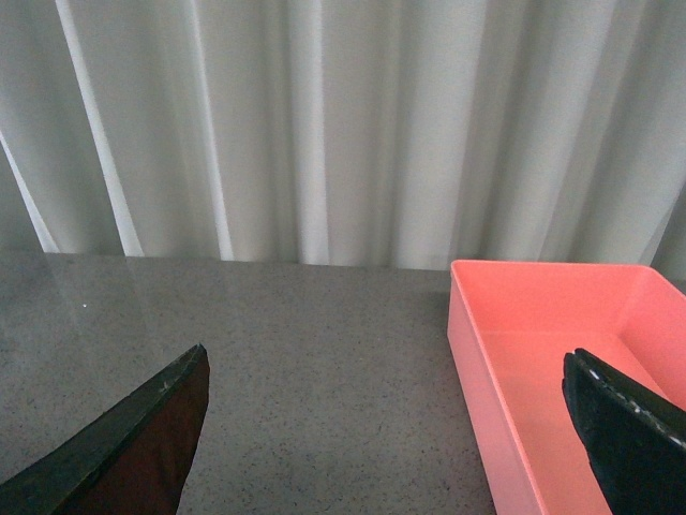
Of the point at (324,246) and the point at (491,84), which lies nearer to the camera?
The point at (491,84).

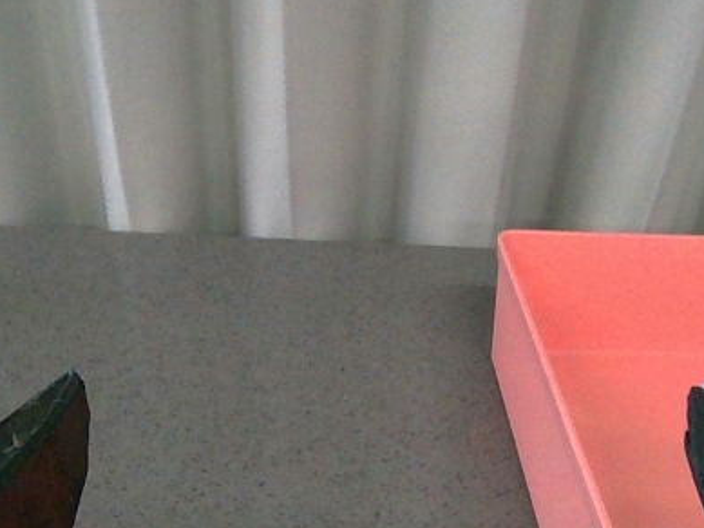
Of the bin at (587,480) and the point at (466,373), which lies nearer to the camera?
The bin at (587,480).

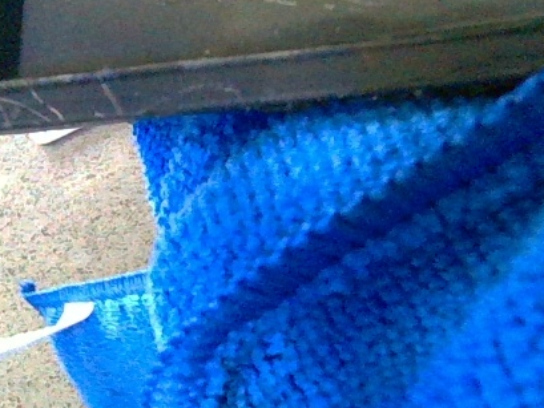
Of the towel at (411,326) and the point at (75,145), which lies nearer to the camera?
The towel at (411,326).

